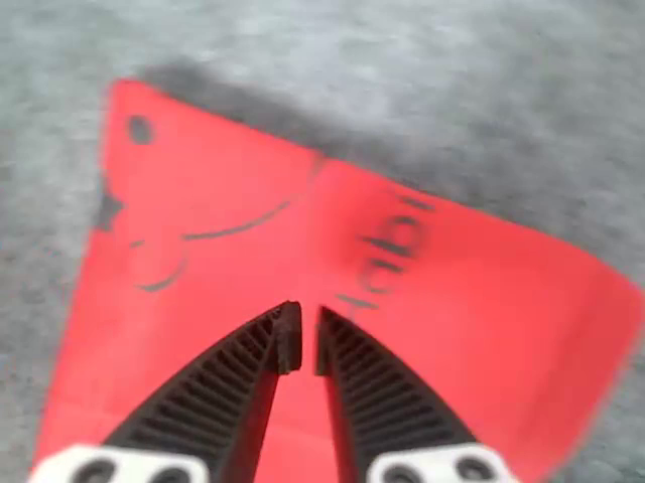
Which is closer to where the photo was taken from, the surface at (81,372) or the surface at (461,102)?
The surface at (461,102)
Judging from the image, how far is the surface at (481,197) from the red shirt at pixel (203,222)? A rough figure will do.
9 cm
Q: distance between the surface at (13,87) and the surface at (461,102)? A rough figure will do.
14 cm
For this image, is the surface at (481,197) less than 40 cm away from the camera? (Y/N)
Y
